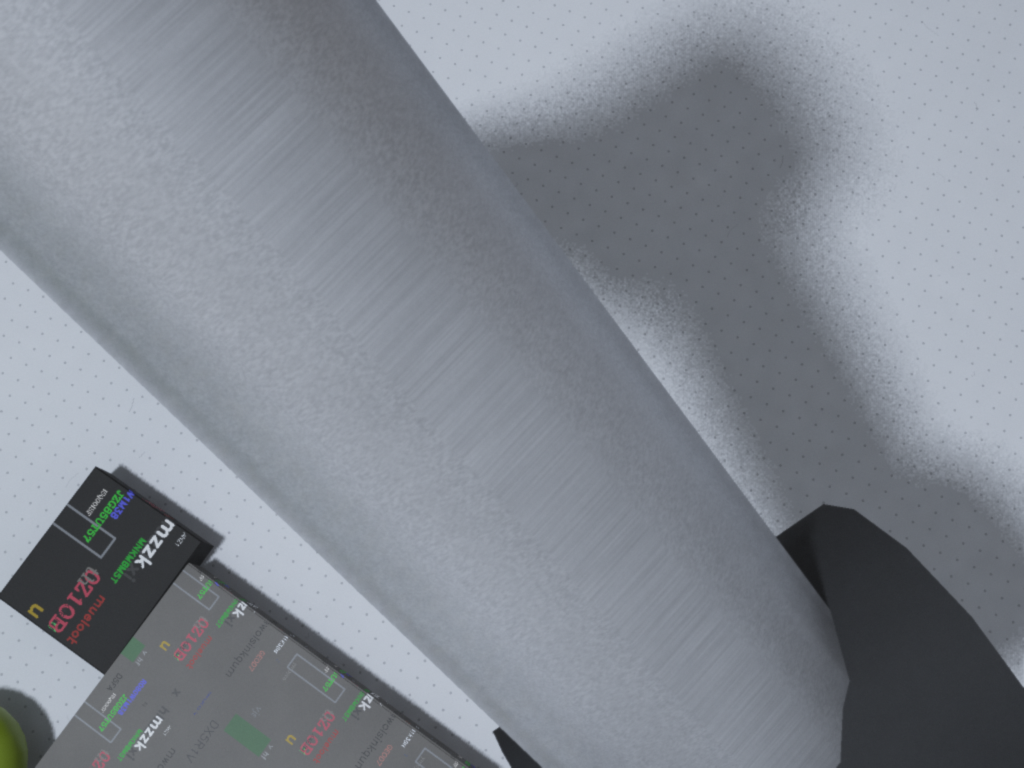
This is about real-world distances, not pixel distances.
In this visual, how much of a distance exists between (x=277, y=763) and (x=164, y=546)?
0.12 metres

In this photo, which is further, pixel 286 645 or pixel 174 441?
pixel 174 441

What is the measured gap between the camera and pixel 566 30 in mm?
774

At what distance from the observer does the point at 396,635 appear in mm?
702

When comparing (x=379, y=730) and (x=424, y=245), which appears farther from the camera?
(x=379, y=730)

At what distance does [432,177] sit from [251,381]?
43 millimetres

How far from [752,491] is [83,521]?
0.35 meters

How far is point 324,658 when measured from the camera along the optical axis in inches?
27.08

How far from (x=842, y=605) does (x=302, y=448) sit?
14.3 cm

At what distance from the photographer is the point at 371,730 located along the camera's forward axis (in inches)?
26.03

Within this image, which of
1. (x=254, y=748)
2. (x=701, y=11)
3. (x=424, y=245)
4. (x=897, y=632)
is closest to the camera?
(x=424, y=245)

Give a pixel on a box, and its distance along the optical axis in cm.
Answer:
[102,568], 68.1 cm

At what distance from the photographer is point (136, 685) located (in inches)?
26.21

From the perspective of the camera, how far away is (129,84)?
17.9 centimetres

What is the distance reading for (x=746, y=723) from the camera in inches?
10.55

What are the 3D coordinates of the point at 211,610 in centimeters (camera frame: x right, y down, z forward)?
(-15.2, 11.5, 67.3)

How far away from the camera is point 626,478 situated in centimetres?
23.9

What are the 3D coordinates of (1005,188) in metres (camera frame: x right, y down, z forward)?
(0.280, -0.111, 0.754)
